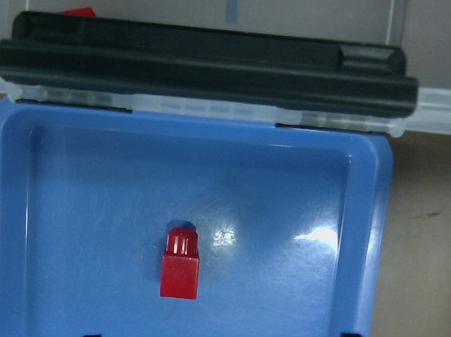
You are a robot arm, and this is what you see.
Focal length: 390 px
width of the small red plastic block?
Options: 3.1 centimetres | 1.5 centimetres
3.1 centimetres
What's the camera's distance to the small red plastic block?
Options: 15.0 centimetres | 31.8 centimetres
31.8 centimetres
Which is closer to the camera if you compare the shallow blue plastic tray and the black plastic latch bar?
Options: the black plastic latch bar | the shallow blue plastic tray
the black plastic latch bar
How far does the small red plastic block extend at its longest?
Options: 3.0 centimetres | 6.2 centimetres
6.2 centimetres
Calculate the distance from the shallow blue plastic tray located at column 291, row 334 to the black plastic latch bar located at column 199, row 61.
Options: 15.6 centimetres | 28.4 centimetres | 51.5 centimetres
28.4 centimetres
